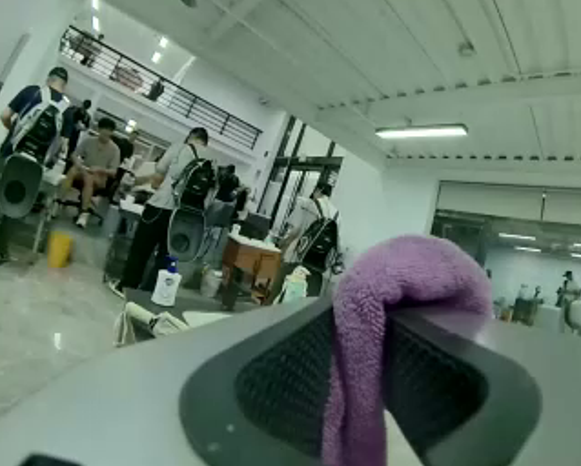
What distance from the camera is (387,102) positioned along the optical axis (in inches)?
111.76

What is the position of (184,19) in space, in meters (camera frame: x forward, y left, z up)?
(2.436, 1.290, 2.270)

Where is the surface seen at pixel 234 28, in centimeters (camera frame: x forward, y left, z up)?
(239.7, 68.6, 209.9)

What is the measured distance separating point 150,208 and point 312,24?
2.143 m

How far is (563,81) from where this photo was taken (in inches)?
51.86

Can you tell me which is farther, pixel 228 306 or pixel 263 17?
pixel 263 17

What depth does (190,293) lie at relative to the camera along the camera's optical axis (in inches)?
127.21

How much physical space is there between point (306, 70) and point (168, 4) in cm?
173.6

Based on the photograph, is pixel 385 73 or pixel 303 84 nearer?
pixel 385 73

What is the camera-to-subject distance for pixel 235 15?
1.934 meters

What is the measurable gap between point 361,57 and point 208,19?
170.3cm

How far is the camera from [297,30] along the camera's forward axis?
2137mm

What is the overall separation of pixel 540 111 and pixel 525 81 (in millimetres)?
584

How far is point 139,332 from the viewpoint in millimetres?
716

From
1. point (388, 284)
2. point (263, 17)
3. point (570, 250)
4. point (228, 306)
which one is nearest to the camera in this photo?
point (388, 284)

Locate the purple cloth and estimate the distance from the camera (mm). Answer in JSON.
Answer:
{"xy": [366, 375], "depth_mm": 95}

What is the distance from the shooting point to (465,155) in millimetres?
3553

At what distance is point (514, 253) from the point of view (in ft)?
11.030
